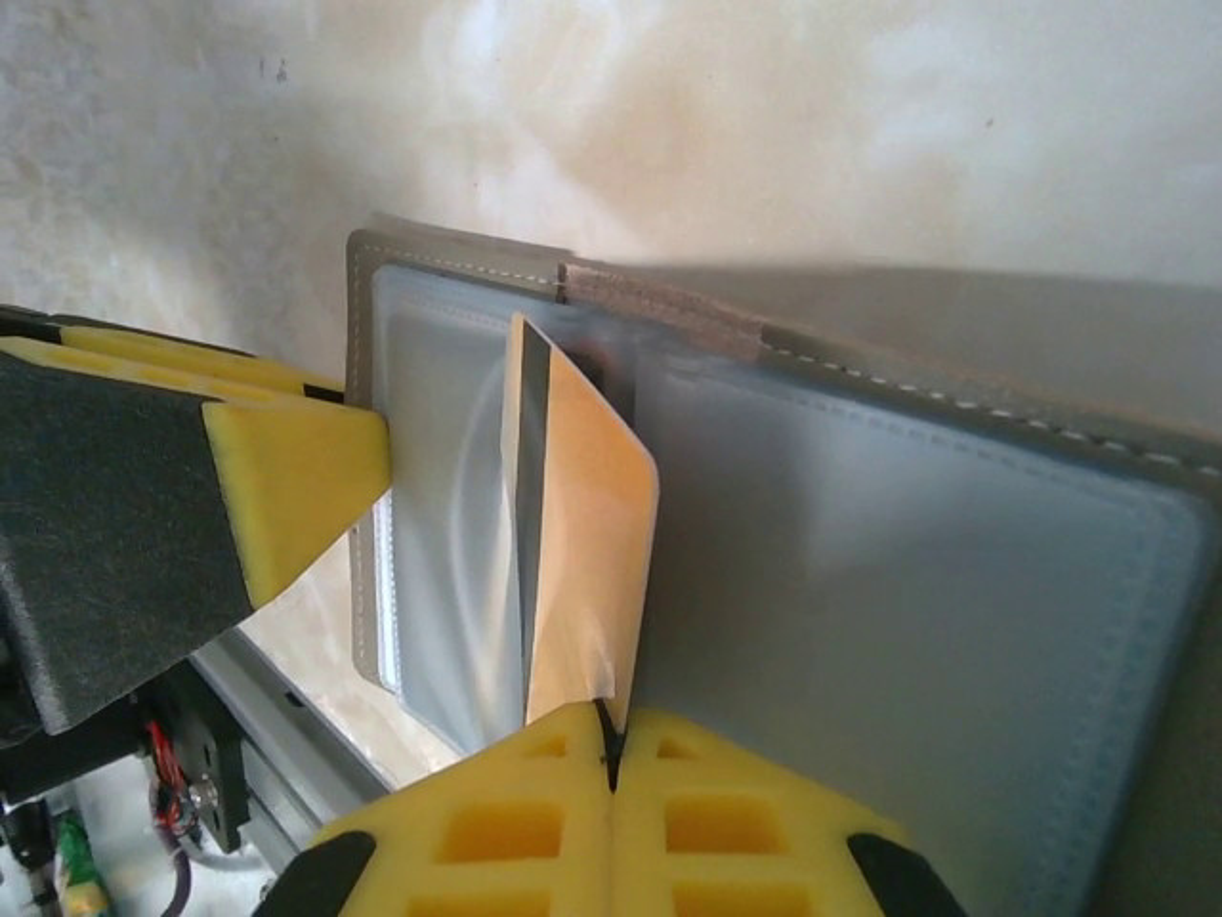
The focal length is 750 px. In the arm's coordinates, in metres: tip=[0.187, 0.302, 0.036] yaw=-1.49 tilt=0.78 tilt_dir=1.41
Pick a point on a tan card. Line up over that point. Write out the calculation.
Tan card: pixel (590, 554)
Where the gripper would land: (711, 687)
Error right in the picture ≈ -0.016 m
Error up in the picture ≈ 0.018 m
Picture right, in the arm's axes = (cos(yaw), sin(yaw)) = (cos(-1.49), sin(-1.49)) = (0.081, -0.997)
Picture up, in the arm's axes = (-sin(yaw), cos(yaw)) = (0.997, 0.081)
Move = error right * picture right + error up * picture up = -0.016 * (0.081, -0.997) + 0.018 * (0.997, 0.081) = (0.017, 0.017) m
New position = tip + move = (0.187, 0.302) + (0.017, 0.017) = (0.204, 0.319) m
Distance to move = sqrt(0.017^2 + 0.017^2) = 0.024 m
Lined up already (within 0.02 m)? 0.024 >= 0.02, so no
